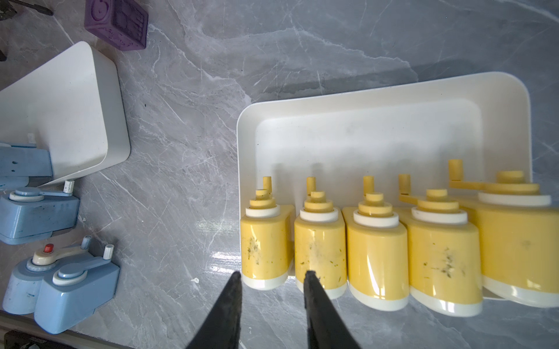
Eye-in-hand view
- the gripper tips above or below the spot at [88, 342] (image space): Above.
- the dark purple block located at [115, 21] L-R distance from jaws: 232 millimetres to the left.
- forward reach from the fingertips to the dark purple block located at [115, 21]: 279 millimetres.
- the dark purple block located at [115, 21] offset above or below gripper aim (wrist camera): 142 millimetres up.
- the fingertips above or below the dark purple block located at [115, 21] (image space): Below.
